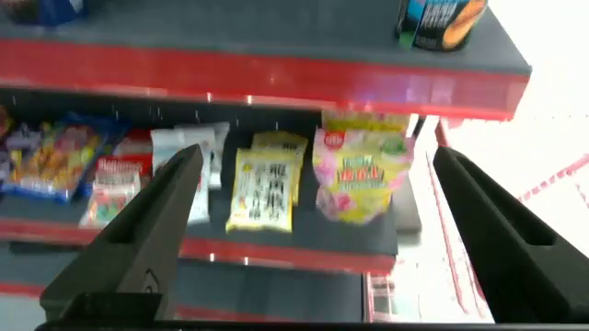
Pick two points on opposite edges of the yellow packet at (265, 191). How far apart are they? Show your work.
Real span: about 12.1 cm
Edges: (233, 189), (290, 193)
Apparent span = sqrt((290 - 233)^2 + (193 - 189)^2) = 57 px
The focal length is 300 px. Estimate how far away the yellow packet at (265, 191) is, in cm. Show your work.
Depth = focal length * real span / apparent span = 300 * 12.1 / 57 = 63.7 cm
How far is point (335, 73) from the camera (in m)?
0.255
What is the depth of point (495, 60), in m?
0.245
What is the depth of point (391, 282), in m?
0.997
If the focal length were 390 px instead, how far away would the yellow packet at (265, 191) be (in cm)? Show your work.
Depth = focal length * real span / apparent span = 390 * 12.1 / 57 = 82.8 cm
